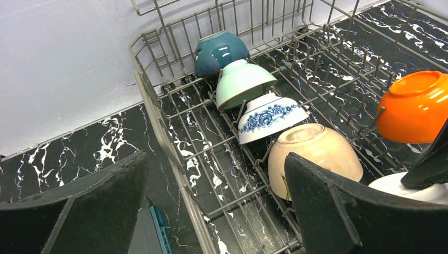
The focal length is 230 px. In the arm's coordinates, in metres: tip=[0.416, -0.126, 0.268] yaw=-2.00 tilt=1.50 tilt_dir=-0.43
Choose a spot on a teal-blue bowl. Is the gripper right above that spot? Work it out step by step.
Teal-blue bowl: pixel (220, 52)
Where the gripper would land: (234, 235)
Error right in the image ≈ -0.010 m
Error up in the image ≈ 0.305 m
Image right, in the arm's axes = (cos(yaw), sin(yaw)) = (cos(-2.00), sin(-2.00)) = (-0.416, -0.909)
Image up, in the arm's axes = (-sin(yaw), cos(yaw)) = (0.909, -0.416)
Move = error right * image right + error up * image up = -0.010 * (-0.416, -0.909) + 0.305 * (0.909, -0.416) = (0.281, -0.118) m
Goal = tip + move = (0.416, -0.126) + (0.281, -0.118) = (0.697, -0.244) m
Distance to move = sqrt(0.281^2 + (-0.118)^2) = 0.305 m
Lined up (within 0.02 m)? 0.305 >= 0.02, so no
